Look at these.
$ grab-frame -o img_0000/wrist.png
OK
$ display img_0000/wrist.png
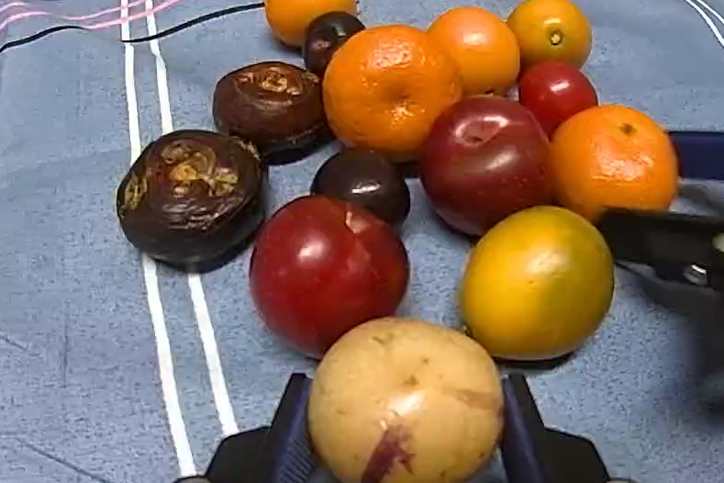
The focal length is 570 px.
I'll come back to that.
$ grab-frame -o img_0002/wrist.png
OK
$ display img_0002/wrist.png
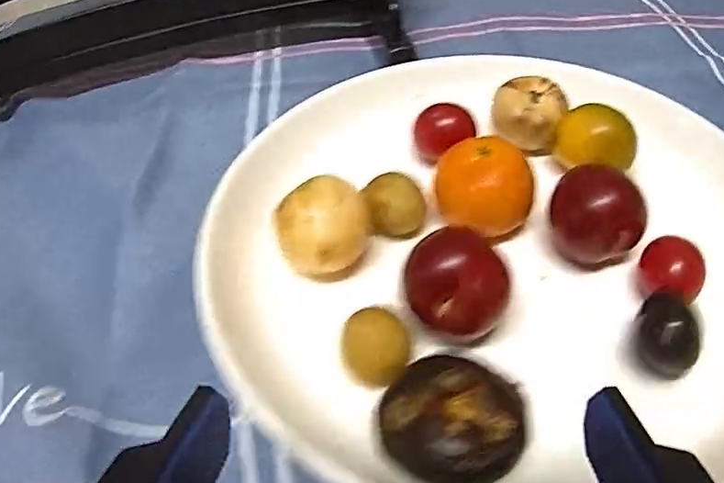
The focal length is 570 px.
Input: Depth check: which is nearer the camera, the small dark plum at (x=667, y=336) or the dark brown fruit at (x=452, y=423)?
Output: the dark brown fruit
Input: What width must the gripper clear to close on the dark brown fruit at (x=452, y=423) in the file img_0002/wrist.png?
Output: 4.3 centimeters
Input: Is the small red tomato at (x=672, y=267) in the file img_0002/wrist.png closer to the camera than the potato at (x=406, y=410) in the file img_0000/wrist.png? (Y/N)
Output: N
